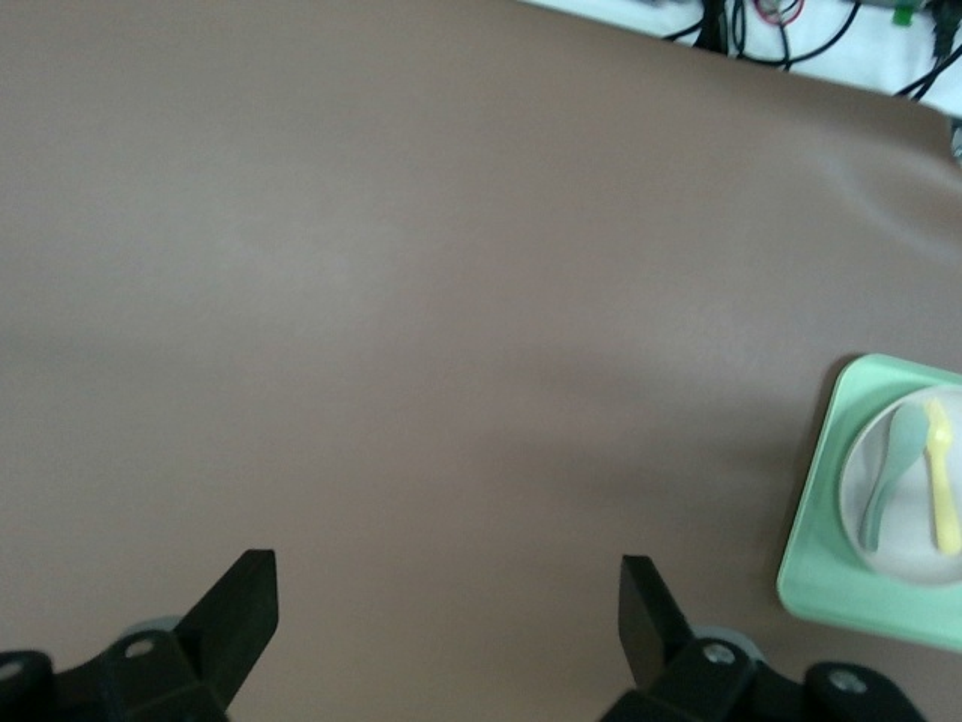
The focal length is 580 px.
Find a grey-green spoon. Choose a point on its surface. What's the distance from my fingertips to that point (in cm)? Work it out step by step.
Where the fingertips would meet: at (449, 587), depth ≈ 16.4 cm
Grey-green spoon: at (910, 421), depth ≈ 54.6 cm
Ahead = object depth − fingertip depth = 54.6 − 16.4 = 38.2 cm
Right of the fingertips ≈ 41.1 cm
Down from the fingertips ≈ -1.1 cm
Straight-line distance = √(ahead² + right² + down²) = √(38.2² + 41.1² + (-1.1)²) = 56.1 cm
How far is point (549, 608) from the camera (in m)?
0.566
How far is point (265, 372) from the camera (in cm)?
53.2
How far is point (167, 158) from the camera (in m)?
0.512
